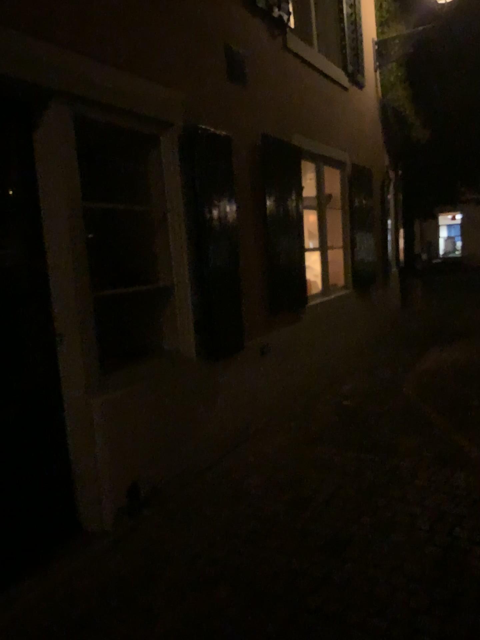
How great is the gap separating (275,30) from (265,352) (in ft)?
9.65

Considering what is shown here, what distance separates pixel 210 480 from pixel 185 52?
275 centimetres

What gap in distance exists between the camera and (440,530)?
2.72 meters

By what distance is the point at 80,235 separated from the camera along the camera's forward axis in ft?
9.10

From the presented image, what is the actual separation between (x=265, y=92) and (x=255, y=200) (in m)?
1.02

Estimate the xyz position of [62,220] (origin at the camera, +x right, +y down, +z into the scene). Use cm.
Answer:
(-88, -47, 270)

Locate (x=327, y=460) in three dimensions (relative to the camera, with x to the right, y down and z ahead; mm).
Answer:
(590, 979, 3590)

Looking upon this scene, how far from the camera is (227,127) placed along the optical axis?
156 inches

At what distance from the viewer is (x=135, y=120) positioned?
313 centimetres

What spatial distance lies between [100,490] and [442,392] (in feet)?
10.3

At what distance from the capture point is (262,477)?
134 inches

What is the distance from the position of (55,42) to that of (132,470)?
2.20m

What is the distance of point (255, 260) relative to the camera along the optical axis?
430 cm

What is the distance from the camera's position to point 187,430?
11.3 ft

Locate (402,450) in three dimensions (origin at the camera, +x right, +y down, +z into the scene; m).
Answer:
(1.11, 0.93, 3.67)

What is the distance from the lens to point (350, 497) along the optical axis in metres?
3.09

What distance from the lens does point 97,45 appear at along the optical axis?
2785 millimetres

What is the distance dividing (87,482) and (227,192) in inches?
79.1
